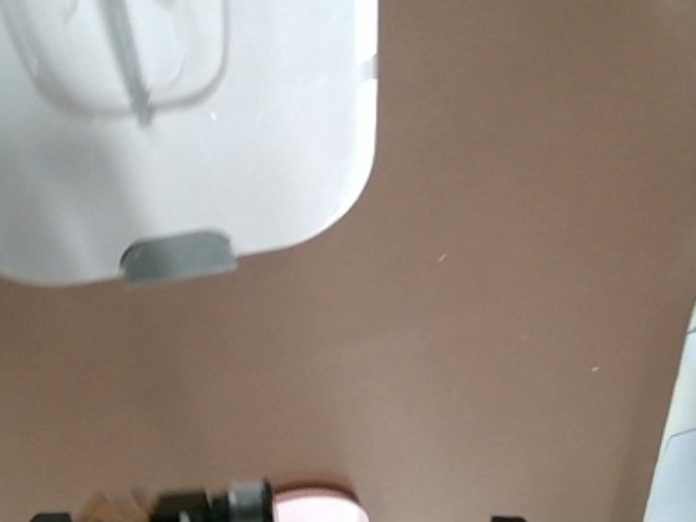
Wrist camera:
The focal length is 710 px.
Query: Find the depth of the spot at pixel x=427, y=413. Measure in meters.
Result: 0.804
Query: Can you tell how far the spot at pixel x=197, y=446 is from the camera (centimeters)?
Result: 74.6
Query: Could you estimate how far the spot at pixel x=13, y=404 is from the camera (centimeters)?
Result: 64.8
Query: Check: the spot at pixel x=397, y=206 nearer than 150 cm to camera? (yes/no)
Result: yes
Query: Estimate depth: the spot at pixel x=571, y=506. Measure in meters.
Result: 1.023
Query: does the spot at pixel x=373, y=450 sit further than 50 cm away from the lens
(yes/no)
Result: yes
